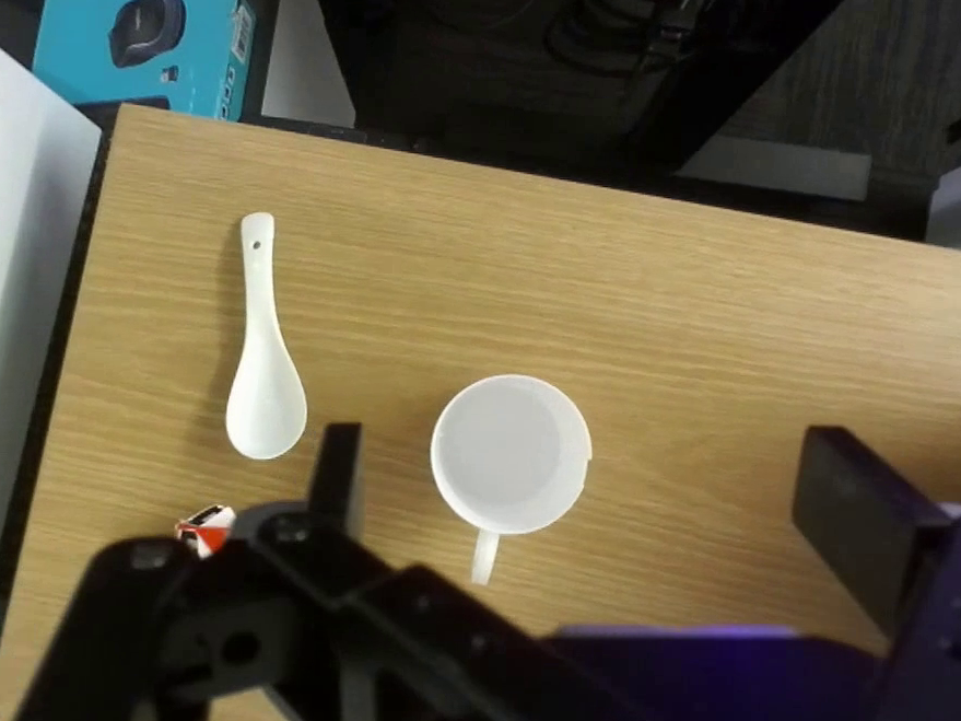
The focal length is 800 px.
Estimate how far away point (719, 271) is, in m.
0.44
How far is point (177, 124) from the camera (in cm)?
45.4
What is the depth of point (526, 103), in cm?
122.7
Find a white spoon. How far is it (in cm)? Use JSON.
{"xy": [265, 403], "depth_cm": 43.5}
